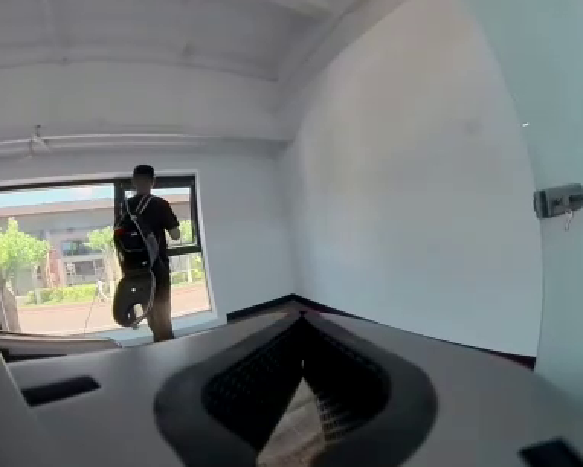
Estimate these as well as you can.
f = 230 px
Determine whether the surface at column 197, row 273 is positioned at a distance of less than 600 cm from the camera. Yes
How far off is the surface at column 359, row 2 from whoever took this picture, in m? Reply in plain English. From the viewpoint of this photo, the surface at column 359, row 2 is 1.401 m away.
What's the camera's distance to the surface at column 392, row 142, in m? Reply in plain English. The camera is separated from the surface at column 392, row 142 by 1.450 m.
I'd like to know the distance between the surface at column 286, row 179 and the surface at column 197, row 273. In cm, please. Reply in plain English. In the real scene, the surface at column 286, row 179 and the surface at column 197, row 273 are separated by 159.6 cm, point to point.
